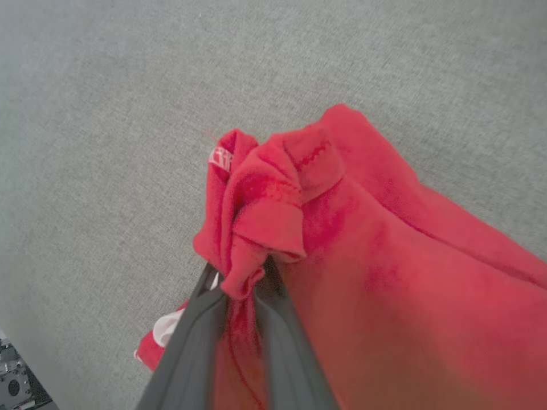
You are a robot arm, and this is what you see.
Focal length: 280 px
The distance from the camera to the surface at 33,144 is 8.9in.
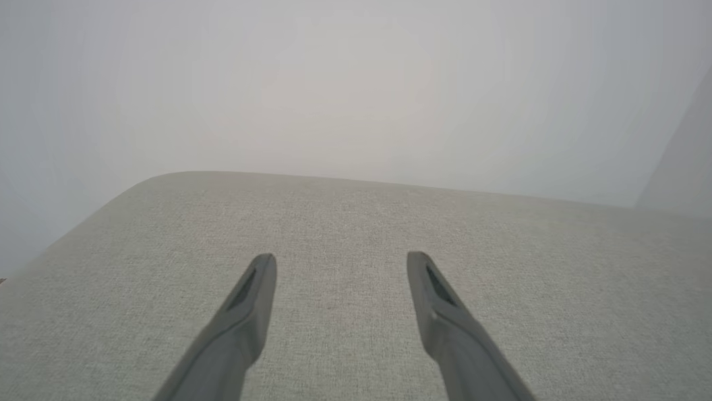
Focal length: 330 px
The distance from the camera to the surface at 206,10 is 23.9in.
